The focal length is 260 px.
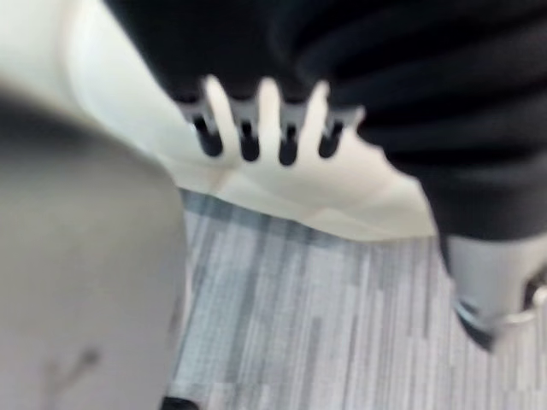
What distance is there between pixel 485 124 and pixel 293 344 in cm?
63.0

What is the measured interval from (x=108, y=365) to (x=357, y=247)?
688 millimetres

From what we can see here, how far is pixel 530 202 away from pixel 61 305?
7.40 inches

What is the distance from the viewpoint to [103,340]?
0.402ft

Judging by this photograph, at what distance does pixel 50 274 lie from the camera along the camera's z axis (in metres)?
0.10

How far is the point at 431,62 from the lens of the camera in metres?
0.07

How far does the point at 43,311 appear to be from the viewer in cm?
9.8

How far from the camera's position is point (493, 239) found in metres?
0.12

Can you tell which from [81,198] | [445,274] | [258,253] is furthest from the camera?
[445,274]

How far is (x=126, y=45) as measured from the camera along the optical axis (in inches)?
8.34

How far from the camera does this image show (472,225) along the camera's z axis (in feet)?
0.38

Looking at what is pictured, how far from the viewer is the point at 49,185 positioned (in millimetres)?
104

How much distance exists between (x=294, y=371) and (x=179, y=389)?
0.817ft

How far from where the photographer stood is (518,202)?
0.10 metres

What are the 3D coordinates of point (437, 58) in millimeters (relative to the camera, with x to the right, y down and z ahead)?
(43, -42, 70)

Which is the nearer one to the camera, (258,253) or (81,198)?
(81,198)

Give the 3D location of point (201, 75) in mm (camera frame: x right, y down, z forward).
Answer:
(-32, -55, 104)

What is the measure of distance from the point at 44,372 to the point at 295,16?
0.16 metres

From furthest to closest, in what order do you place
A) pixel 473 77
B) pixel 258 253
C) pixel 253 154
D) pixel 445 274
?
pixel 445 274 > pixel 258 253 > pixel 253 154 > pixel 473 77

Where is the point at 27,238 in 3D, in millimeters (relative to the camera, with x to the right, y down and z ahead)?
(-92, 10, 94)

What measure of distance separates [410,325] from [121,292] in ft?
2.72

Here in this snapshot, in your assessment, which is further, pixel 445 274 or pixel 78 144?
pixel 445 274

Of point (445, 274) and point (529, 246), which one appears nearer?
point (529, 246)
